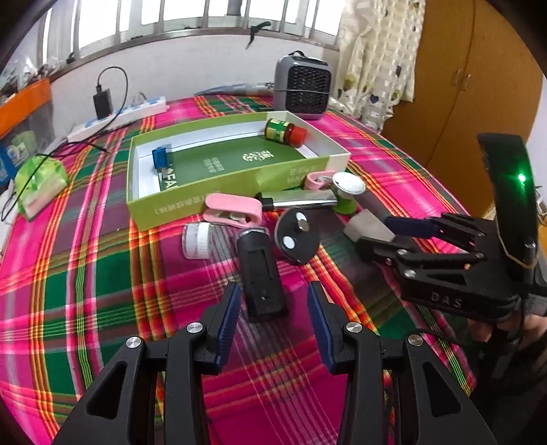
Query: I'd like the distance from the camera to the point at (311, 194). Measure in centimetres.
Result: 20.2 cm
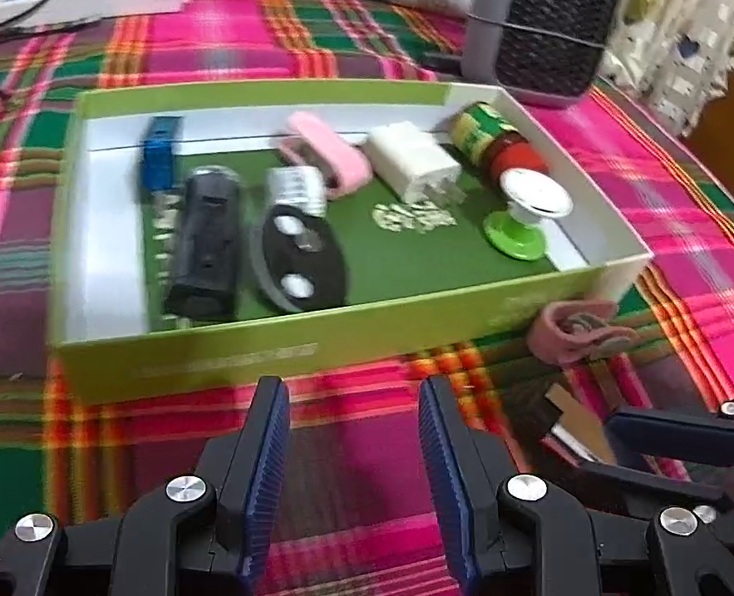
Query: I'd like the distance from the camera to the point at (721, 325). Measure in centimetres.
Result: 24.4 cm
